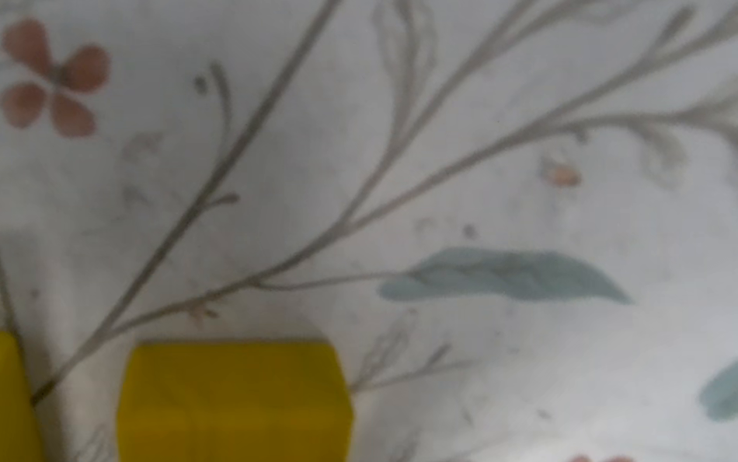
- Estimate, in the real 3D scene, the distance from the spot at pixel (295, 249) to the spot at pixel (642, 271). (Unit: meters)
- 0.048 m.
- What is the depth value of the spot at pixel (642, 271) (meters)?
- 0.083 m.
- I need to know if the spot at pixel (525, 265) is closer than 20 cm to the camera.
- Yes.
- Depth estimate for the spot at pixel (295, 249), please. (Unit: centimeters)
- 6.7 cm.
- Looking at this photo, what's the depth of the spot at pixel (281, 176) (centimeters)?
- 6.3 cm.
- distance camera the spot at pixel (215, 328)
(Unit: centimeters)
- 6.9 cm.
